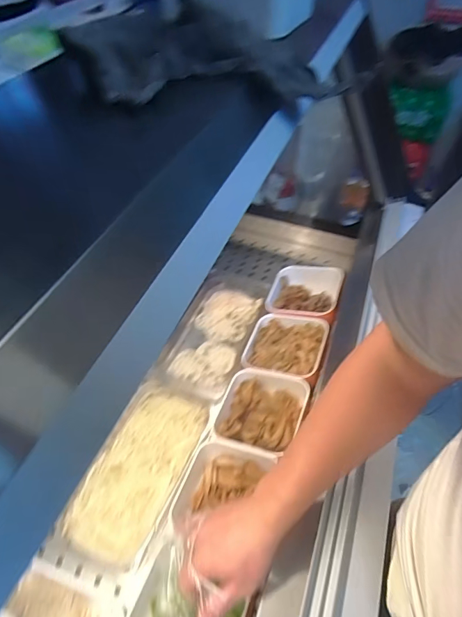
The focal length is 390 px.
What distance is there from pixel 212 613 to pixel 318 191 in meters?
1.22

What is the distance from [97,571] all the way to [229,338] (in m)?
0.48

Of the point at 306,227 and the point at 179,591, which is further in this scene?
the point at 306,227

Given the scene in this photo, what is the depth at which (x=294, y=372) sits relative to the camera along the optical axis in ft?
2.44

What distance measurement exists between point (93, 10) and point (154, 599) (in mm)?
845

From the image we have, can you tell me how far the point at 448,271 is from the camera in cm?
26.3

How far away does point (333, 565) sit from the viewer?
1.482ft

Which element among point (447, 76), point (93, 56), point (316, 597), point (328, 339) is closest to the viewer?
point (93, 56)

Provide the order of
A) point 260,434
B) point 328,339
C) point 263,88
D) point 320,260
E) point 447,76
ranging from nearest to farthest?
point 263,88
point 260,434
point 328,339
point 320,260
point 447,76

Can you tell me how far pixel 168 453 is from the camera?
699 millimetres

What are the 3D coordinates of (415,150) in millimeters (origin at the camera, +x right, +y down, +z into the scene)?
(755, -644, 1602)

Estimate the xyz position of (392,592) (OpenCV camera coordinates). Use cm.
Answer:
(17.0, 29.8, 41.2)

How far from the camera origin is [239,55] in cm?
34.4

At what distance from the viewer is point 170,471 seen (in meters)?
0.67

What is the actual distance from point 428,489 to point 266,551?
188 millimetres

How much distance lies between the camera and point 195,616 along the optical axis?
0.43 m

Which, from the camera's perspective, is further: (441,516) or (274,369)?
(274,369)

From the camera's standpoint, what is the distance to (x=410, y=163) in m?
1.62

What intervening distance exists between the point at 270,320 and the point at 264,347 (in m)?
0.07

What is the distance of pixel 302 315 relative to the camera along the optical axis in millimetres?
828

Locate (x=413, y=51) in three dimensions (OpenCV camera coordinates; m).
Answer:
(0.684, -0.960, 1.466)

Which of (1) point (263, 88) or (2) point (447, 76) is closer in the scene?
(1) point (263, 88)

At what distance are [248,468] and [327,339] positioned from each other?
284mm
